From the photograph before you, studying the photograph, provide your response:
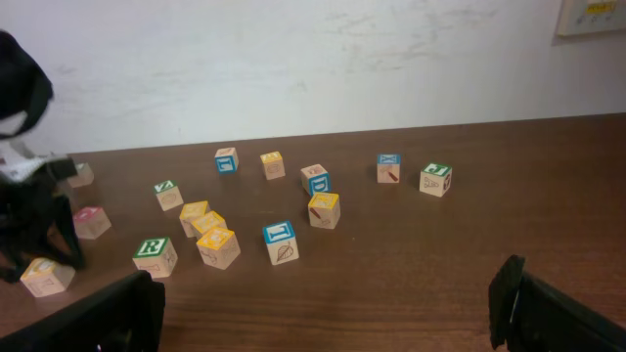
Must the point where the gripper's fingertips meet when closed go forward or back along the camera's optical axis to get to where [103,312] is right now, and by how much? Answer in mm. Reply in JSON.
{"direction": "back", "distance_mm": 26}

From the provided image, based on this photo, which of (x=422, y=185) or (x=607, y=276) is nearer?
(x=607, y=276)

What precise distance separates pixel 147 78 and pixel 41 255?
0.416m

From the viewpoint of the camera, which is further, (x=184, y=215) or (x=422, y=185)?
(x=422, y=185)

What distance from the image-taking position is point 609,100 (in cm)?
56.0

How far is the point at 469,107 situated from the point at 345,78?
9.35 inches

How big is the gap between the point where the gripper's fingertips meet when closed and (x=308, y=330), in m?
0.200

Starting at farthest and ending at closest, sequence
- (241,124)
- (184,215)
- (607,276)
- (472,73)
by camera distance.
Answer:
(241,124) → (472,73) → (184,215) → (607,276)

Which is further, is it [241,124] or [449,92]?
[241,124]

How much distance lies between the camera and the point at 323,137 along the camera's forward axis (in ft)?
2.055

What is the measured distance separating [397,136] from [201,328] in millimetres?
451

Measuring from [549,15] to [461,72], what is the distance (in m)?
0.148

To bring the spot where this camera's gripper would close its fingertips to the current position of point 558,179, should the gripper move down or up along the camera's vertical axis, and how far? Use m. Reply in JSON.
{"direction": "up", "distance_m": 0.029}

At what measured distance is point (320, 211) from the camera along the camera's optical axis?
375 mm

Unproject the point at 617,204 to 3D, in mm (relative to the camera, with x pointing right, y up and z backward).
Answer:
(353, -34, -362)

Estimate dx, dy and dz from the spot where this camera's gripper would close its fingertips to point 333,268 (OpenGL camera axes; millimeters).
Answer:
(24, -61, -232)

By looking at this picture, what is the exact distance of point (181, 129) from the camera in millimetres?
662

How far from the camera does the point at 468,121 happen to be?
602 mm

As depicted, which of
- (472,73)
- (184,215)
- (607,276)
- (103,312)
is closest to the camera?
(103,312)

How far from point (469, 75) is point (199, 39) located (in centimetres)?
48.7

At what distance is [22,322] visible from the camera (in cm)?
31.2

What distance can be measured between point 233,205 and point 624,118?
67.8 cm

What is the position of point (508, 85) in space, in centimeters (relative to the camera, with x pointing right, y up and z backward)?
(35.4, 16.0, -56.3)

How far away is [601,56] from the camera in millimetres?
526

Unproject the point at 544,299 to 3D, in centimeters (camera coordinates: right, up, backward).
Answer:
(5.4, -2.9, -7.2)

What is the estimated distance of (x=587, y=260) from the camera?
0.979 ft

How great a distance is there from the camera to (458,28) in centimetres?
52.4
